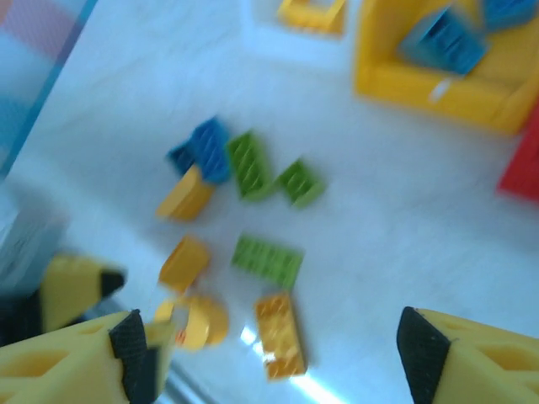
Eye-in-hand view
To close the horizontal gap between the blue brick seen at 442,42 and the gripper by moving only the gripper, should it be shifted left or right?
right
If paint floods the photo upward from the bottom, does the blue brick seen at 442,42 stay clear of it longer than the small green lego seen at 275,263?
yes
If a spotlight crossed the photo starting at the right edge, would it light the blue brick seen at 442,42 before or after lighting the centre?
before
